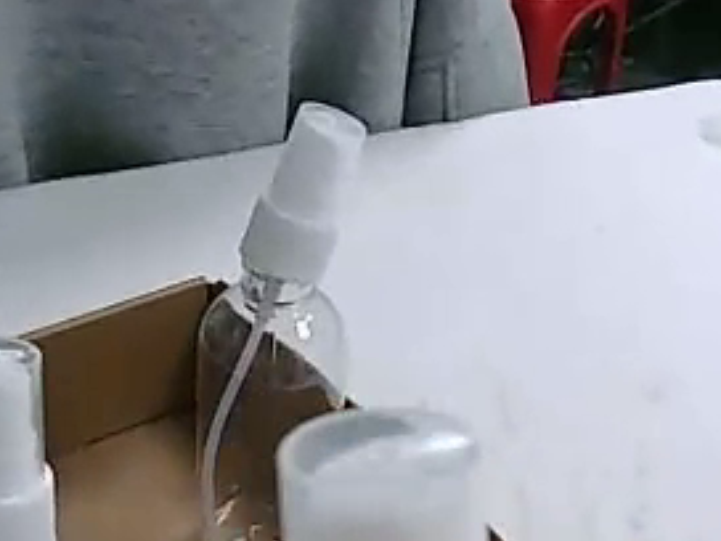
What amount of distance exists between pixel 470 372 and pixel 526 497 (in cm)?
6.5

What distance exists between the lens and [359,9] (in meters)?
0.573

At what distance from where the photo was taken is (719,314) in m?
0.489

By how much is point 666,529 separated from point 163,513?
0.165 m

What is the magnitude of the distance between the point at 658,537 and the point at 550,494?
3.9cm

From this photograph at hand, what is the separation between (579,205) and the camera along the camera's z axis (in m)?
0.549

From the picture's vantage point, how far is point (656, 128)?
2.008 feet

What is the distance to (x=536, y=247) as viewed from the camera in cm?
51.8

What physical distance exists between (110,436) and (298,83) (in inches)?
9.66

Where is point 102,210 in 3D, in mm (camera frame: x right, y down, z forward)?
(-110, -25, 522)

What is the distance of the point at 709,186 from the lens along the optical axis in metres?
0.571

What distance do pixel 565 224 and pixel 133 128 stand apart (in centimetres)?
20.1

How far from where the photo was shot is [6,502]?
0.722 ft

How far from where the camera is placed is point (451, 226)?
20.71 inches

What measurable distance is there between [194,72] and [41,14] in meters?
0.071

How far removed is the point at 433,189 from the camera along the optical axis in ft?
1.803

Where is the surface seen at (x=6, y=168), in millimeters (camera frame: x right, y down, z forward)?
(-154, -43, 539)

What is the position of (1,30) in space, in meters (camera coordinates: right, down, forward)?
(-0.146, -0.096, 0.511)
